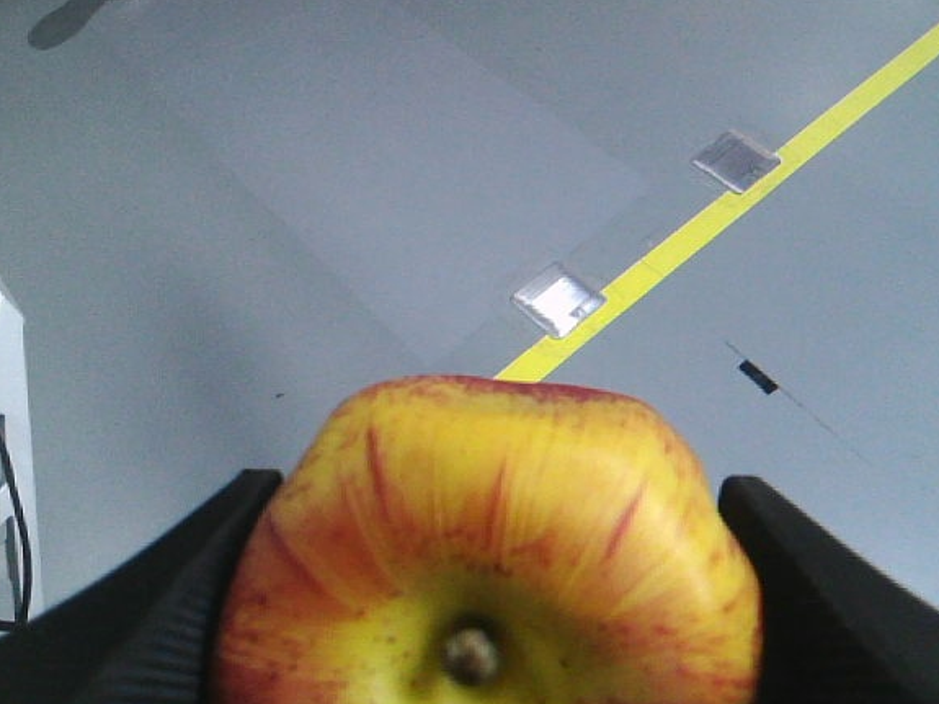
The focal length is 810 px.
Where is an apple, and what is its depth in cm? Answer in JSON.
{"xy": [490, 564], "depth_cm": 9.2}
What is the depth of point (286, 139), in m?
1.60
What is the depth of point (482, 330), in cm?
132.7
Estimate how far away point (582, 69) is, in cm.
166.3
